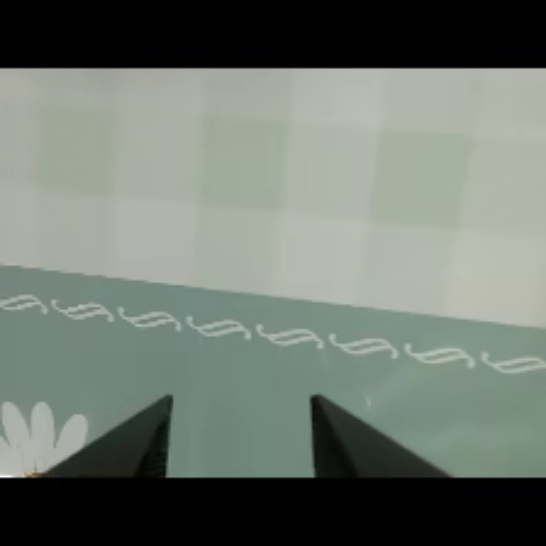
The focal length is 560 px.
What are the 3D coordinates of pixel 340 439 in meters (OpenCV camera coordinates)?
(0.029, 0.039, 0.159)

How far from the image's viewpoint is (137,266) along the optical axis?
0.279 m

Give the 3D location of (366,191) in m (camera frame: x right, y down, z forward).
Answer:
(0.059, -0.051, 0.253)

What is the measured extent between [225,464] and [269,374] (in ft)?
0.186

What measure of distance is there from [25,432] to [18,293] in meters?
0.080

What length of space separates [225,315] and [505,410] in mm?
142

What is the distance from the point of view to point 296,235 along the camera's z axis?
263 mm

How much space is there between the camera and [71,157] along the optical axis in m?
0.270

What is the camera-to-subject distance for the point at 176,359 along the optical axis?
288 mm

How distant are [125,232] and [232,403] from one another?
10.2 centimetres

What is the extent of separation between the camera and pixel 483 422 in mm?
270

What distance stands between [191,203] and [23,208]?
3.41 inches

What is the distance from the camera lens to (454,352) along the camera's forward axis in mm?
265

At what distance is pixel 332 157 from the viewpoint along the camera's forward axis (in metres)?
0.251

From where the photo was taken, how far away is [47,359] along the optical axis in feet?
0.984

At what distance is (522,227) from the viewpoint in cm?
24.6

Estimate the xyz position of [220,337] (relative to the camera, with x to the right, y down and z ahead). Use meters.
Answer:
(-0.008, 0.017, 0.281)

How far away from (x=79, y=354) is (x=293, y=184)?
143 millimetres
